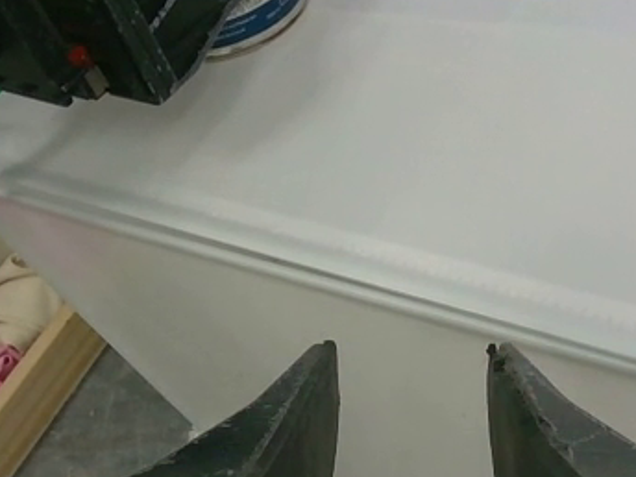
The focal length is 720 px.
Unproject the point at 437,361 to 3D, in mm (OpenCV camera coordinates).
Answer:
(43, 44, 253)

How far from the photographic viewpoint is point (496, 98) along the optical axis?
274 mm

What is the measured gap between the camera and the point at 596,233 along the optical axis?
222 mm

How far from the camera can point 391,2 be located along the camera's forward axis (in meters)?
0.33

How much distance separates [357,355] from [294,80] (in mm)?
120

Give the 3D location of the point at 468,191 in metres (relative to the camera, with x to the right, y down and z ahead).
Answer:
(0.052, -0.016, 0.248)

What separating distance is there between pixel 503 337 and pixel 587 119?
0.09 m

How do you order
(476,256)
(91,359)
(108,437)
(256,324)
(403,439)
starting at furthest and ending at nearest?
1. (91,359)
2. (108,437)
3. (403,439)
4. (256,324)
5. (476,256)

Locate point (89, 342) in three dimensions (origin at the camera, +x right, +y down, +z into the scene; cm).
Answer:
(-19.3, 9.1, 64.5)

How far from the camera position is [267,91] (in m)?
0.31

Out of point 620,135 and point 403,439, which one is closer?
point 620,135

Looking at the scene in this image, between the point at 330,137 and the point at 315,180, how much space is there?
23mm

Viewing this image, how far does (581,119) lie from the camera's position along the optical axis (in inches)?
10.03

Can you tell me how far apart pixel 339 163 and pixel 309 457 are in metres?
0.18

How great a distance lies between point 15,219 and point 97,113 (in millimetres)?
60

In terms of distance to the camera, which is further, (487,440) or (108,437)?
(108,437)

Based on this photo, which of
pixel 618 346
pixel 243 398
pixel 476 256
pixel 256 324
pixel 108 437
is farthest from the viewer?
pixel 108 437

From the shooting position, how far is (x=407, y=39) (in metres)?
0.31

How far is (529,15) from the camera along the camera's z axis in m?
0.30

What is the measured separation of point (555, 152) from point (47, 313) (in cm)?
50.3

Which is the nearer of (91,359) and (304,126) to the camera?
(304,126)

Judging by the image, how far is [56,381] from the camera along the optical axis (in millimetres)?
623

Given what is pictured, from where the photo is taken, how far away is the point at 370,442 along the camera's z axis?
37.4 centimetres
